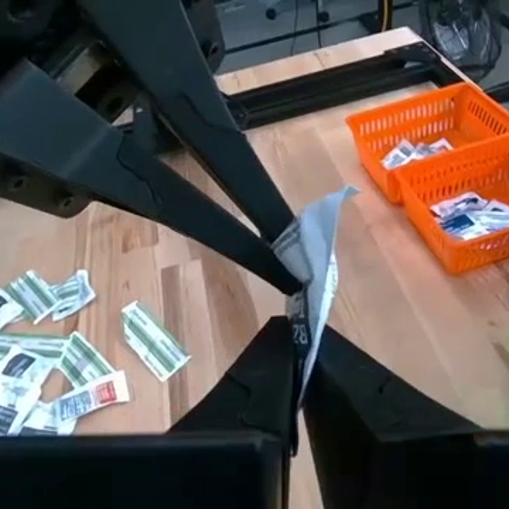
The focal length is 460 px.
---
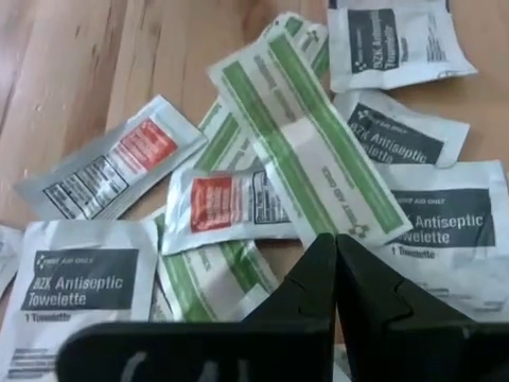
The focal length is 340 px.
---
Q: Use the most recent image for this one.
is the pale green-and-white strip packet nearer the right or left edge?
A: right
